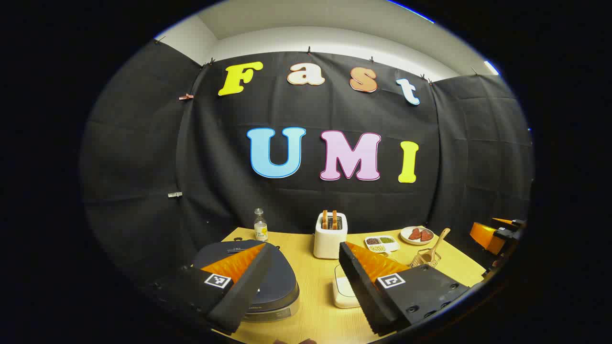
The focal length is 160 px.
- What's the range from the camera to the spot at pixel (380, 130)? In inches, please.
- 30.9in.
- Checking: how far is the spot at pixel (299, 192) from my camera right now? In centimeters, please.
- 80.8cm.
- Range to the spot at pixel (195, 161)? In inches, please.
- 30.3in.
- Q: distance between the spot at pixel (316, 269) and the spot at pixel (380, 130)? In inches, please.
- 34.0in.
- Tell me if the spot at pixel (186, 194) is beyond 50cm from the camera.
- Yes.
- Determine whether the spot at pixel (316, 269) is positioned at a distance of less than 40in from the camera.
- Yes.
